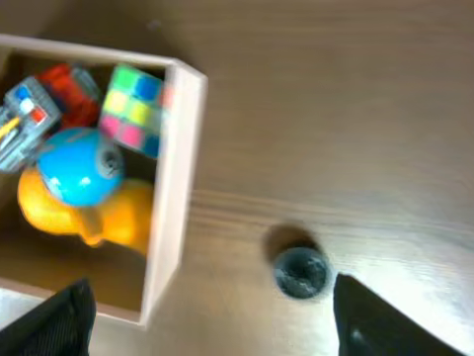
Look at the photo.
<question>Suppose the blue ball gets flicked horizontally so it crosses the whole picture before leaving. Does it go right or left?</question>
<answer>right</answer>
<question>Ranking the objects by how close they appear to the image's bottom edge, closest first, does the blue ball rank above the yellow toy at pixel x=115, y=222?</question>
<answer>no</answer>
